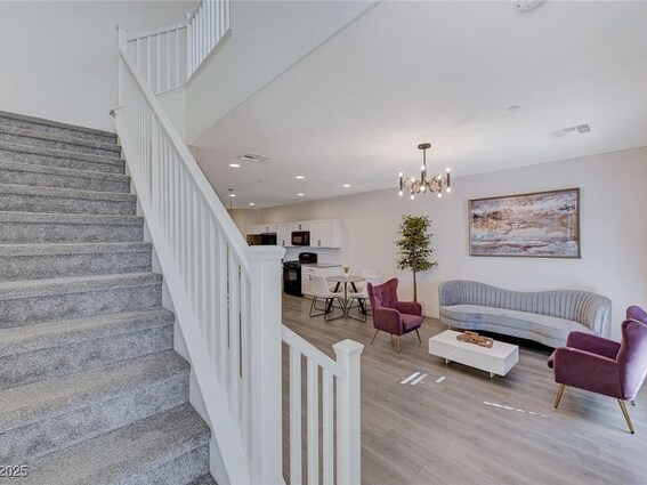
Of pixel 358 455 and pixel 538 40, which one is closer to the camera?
pixel 358 455

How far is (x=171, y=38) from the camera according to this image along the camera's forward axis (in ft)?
12.7

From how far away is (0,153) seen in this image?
7.10ft

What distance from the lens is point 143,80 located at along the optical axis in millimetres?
2318

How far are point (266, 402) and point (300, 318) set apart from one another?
4.84 meters

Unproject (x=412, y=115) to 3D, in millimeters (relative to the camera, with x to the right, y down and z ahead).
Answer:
(786, -1111, 2686)

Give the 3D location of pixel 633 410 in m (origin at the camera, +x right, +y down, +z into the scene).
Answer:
(2.74, 1.48, 2.66)

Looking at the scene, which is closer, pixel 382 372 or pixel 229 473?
pixel 229 473

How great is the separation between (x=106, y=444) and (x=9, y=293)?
832mm

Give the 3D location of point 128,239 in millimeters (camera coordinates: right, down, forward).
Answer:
(-1319, -23, 2109)

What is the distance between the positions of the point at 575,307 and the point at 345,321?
343cm

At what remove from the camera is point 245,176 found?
523cm

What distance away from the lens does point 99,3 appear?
4.20 m

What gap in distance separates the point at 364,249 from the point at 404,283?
129 cm

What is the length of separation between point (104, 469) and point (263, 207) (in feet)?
31.0

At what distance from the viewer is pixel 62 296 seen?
5.10ft

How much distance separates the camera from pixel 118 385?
1.29 m

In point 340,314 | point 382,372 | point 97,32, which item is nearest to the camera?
point 382,372

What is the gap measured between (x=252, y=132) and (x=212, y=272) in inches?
87.7

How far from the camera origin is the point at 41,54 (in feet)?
12.4

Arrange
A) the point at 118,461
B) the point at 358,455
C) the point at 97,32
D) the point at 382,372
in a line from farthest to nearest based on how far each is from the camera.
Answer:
the point at 97,32 > the point at 382,372 > the point at 358,455 > the point at 118,461

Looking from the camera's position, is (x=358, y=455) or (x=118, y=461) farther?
(x=358, y=455)

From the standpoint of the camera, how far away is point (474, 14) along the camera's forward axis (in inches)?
60.4
